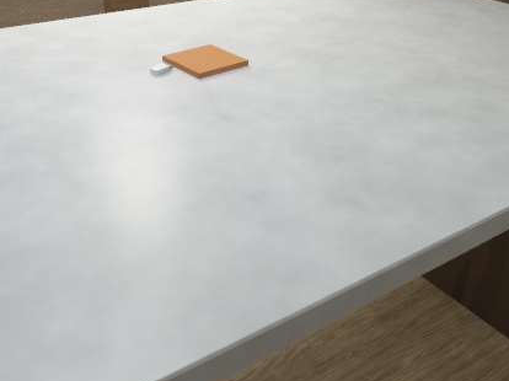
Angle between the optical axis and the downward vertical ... 57 deg
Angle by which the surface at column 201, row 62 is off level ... 0 deg
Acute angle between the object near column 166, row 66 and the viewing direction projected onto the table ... 36 deg
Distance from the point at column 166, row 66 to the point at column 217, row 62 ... 7.4 cm
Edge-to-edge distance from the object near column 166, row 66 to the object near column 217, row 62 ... 0.7 cm
